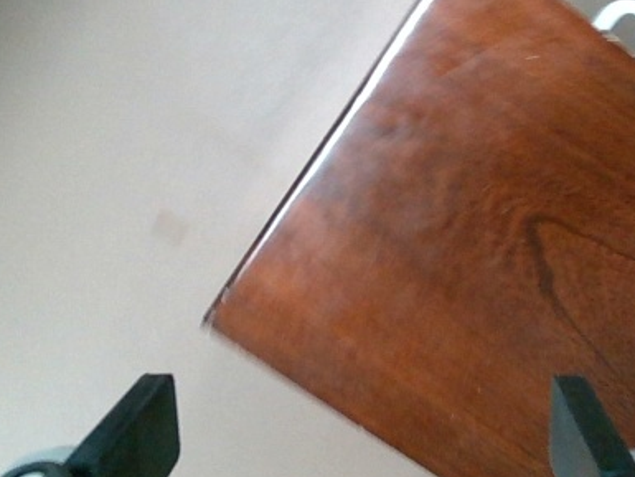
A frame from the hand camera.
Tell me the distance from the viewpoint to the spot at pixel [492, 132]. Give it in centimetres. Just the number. 32.1
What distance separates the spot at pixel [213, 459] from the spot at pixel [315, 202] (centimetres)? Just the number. 39.5
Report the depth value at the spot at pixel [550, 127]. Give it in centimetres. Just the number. 31.6
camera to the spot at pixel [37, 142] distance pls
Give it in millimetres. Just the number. 580
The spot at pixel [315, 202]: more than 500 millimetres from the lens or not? no
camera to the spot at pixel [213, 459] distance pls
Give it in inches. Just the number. 25.5
